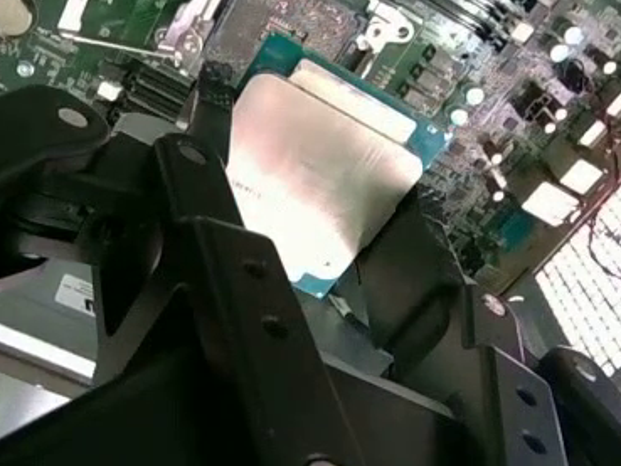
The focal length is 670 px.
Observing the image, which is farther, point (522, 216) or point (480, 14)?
point (522, 216)

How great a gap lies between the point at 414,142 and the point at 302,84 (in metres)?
0.027

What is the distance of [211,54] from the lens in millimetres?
305

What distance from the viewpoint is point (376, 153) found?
0.142 m

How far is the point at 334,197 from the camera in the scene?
147 mm

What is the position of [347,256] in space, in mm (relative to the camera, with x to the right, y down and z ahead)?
(8, 5, 157)

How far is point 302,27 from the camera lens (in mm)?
301

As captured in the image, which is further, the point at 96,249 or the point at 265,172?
the point at 265,172

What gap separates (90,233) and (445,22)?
24.4 cm

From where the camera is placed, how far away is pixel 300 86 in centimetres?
13.4

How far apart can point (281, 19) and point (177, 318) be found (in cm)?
23.8

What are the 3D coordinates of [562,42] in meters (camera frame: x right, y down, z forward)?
(0.115, -0.087, 0.312)

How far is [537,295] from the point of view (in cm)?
33.4

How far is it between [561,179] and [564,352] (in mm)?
225

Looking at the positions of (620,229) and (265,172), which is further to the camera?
(620,229)

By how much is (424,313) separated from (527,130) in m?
0.233

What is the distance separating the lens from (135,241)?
0.103 m

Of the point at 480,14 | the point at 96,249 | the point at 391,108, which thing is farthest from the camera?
the point at 480,14

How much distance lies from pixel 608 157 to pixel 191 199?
281mm

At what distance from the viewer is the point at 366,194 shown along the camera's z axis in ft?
0.483

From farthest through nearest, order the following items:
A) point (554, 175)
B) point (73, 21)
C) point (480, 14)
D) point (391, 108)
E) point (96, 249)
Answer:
point (554, 175), point (480, 14), point (73, 21), point (391, 108), point (96, 249)

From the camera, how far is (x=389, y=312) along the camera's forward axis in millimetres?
141

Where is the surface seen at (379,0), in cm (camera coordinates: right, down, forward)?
(3.1, -10.4, 29.8)
